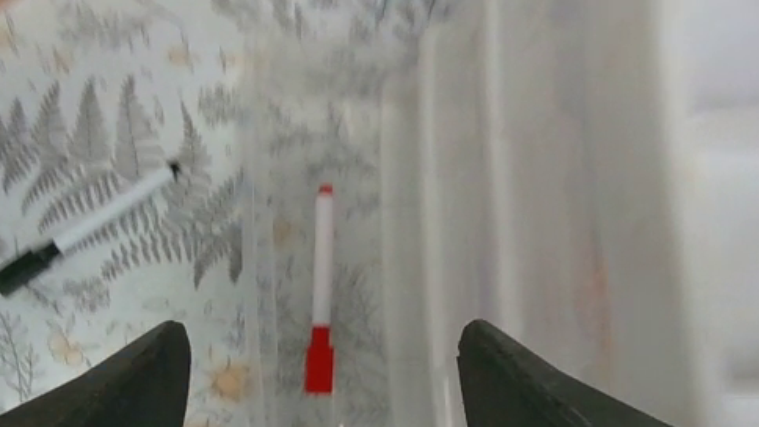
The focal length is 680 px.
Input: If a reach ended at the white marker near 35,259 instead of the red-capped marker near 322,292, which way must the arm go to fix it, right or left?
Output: right
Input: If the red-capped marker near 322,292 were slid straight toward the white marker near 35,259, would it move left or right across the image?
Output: left
